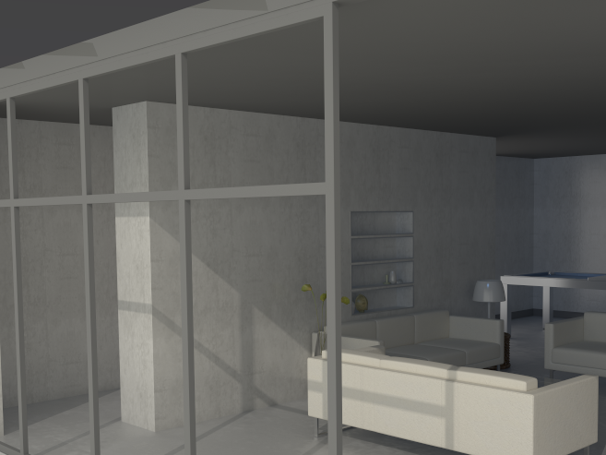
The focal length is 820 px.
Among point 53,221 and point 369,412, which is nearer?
point 369,412

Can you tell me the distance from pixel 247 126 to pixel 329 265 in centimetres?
369

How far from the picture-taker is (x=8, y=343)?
23.3 ft

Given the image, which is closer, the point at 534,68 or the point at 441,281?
the point at 534,68

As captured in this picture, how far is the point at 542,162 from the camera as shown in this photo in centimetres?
1291

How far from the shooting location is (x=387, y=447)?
568cm

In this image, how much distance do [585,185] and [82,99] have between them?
9446 mm

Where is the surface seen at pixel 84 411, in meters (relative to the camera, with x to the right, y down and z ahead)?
(-1.86, 1.56, 6.91)

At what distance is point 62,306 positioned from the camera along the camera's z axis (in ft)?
24.4

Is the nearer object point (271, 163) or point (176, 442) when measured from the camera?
point (176, 442)

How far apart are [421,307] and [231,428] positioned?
290cm

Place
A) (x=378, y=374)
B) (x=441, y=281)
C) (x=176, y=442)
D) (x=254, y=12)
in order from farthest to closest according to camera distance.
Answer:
(x=441, y=281) → (x=176, y=442) → (x=378, y=374) → (x=254, y=12)

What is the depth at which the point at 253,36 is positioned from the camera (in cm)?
368

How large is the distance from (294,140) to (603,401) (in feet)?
11.5

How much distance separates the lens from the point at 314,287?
7.37 m

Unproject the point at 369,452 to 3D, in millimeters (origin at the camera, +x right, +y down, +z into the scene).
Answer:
(458, 1552, 5558)

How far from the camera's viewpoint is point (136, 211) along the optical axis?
20.6 feet

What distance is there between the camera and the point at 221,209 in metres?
6.65

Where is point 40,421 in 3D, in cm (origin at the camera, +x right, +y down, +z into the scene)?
(-213, 157, 658)

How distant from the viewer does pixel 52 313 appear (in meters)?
7.38

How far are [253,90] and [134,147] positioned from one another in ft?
3.77

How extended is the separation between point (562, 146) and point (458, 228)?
8.74 feet

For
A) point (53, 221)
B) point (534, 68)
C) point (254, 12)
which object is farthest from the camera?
point (53, 221)
